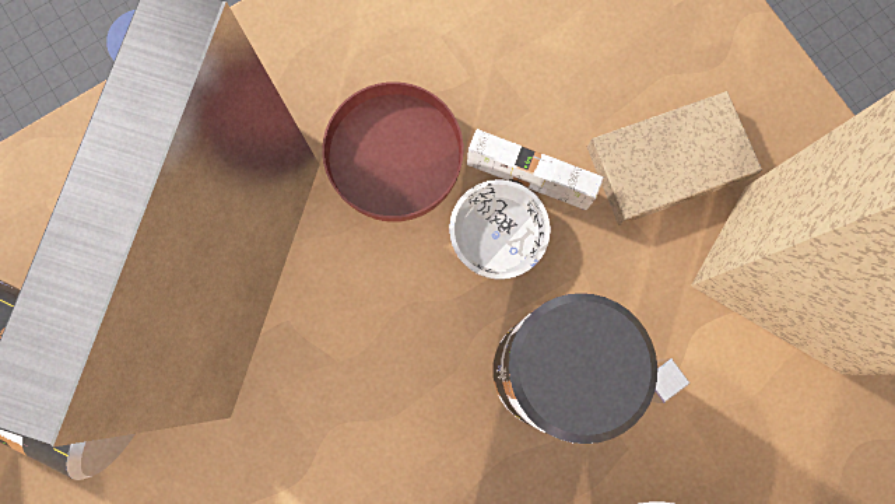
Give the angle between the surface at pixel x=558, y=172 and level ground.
1°.
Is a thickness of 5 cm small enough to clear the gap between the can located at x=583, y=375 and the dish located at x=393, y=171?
Yes.
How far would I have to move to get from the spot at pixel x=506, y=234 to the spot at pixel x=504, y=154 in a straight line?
5 cm.
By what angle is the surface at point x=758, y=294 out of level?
90°.
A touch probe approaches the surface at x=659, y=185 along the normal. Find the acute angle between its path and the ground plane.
90°.
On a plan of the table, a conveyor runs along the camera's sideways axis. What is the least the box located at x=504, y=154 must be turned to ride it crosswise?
70°.
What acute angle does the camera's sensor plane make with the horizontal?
10°.
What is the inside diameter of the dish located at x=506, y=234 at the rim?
5 cm.
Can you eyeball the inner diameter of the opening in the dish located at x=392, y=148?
8 cm.
